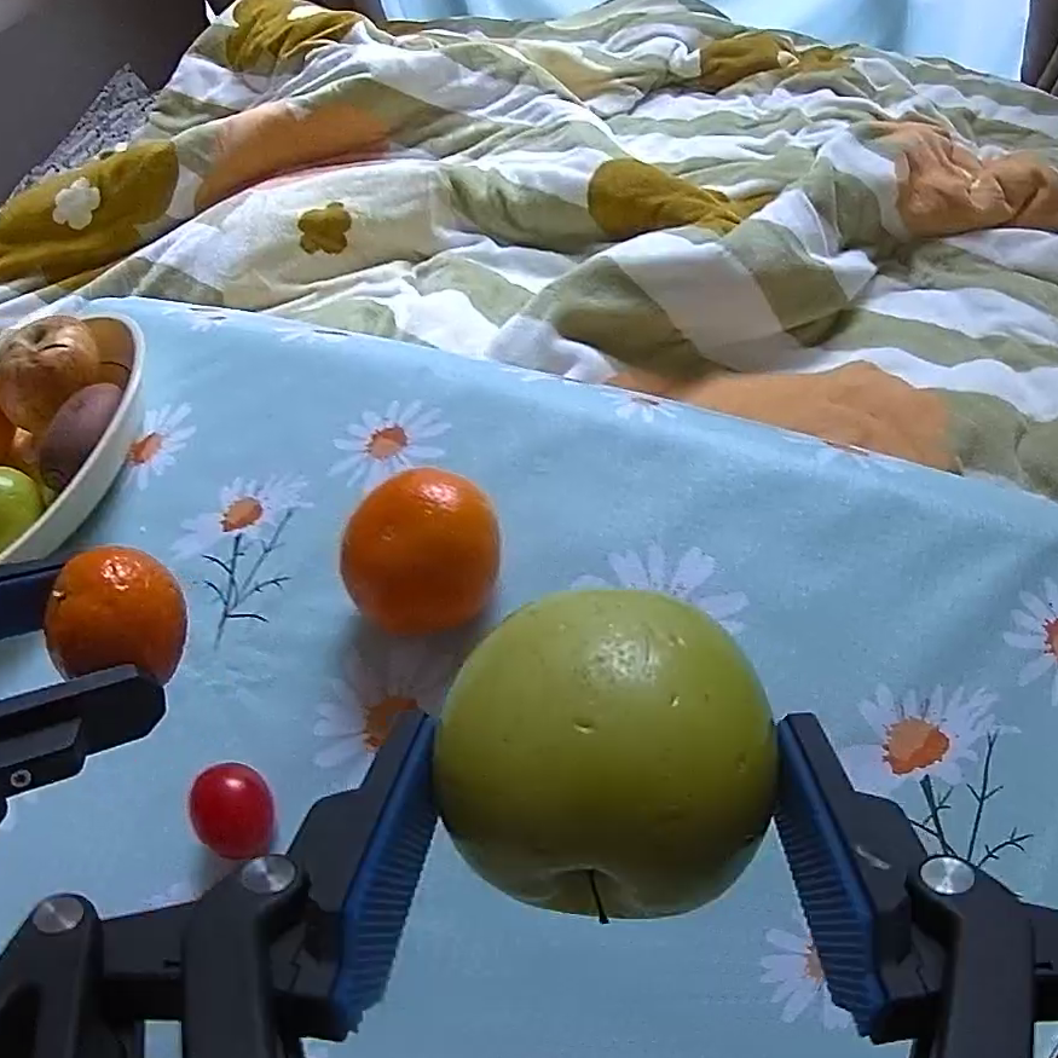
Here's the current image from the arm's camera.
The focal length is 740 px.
Prompt: Teleop here, how wide is the green apple located at (608,769) so I can set the jaws? Measure in centimeters. Leave out the unit.
Response: 4.9

Prompt: What distance separates the cherry tomato located at (232,808) from the green apple located at (608,769)? Measure in centimeters. Leave out the unit.
Response: 17.7

